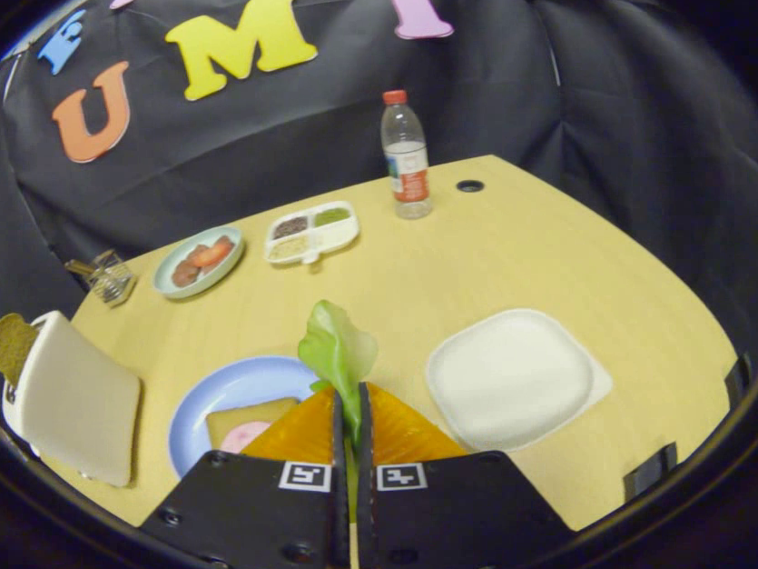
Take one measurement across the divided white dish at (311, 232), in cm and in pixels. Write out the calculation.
Physical size ≈ 16.3 cm
Edges: (266, 250), (357, 219)
Size in the image = √((357 - 266)² + (250 - 219)²) = 96 px
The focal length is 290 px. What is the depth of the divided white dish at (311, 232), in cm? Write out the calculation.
Depth = focal length × physical size / size in the image = 290 × 16.3 / 96 = 49.2 cm
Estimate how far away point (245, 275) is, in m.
0.444
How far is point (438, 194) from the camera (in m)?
0.533
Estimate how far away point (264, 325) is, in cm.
34.3
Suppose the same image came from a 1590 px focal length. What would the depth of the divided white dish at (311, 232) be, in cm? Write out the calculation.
Depth = focal length × physical size / size in the image = 1590 × 16.3 / 96 = 270.0 cm
